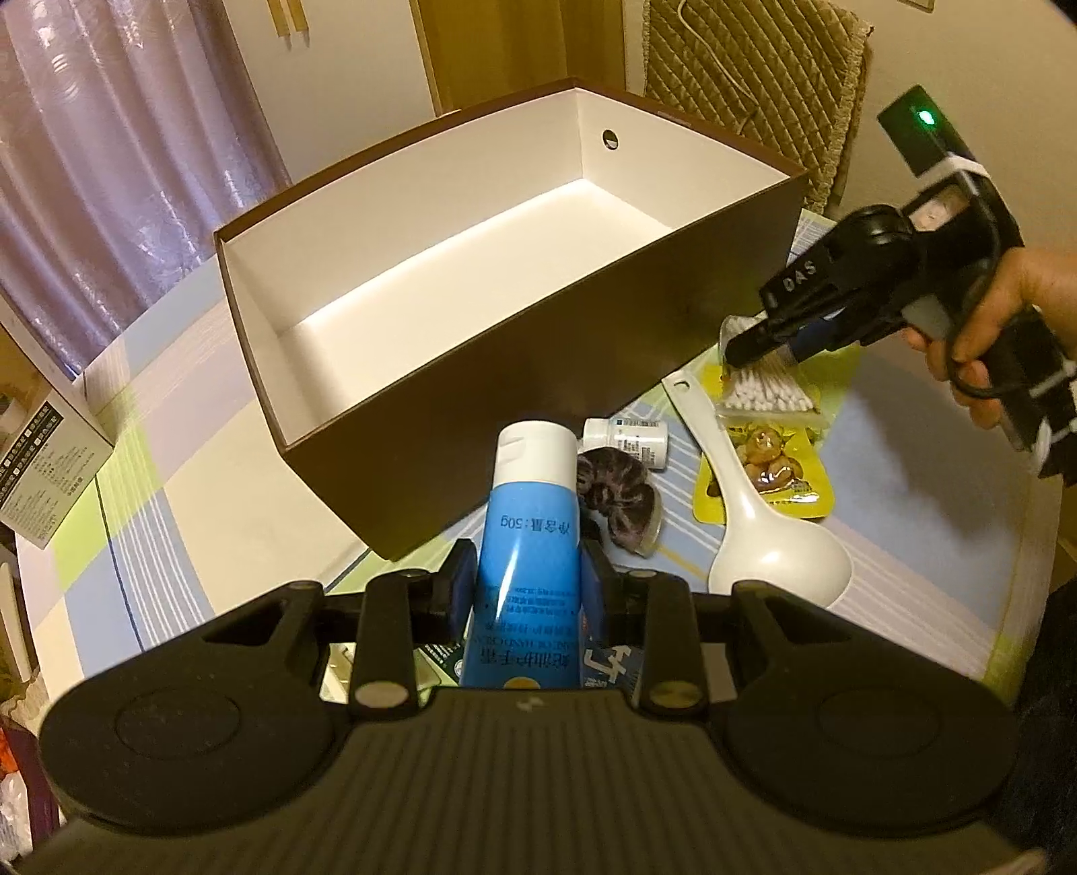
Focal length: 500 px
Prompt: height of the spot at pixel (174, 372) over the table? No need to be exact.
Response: It's 0 inches up.

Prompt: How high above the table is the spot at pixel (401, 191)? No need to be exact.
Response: It's 3 inches up.

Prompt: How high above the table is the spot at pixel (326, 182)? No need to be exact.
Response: It's 4 inches up.

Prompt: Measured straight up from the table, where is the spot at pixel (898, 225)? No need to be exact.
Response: Its height is 6 inches.

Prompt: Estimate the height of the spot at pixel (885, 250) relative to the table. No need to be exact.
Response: It's 6 inches up.

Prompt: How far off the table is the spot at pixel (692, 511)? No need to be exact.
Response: It's 0 inches up.

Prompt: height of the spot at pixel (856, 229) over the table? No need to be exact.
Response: It's 6 inches up.

